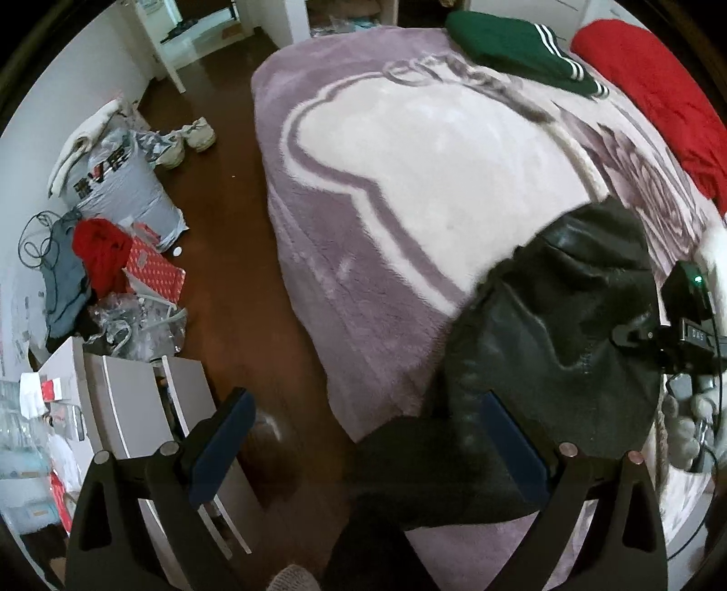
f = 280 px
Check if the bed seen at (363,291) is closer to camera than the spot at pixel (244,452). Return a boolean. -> true
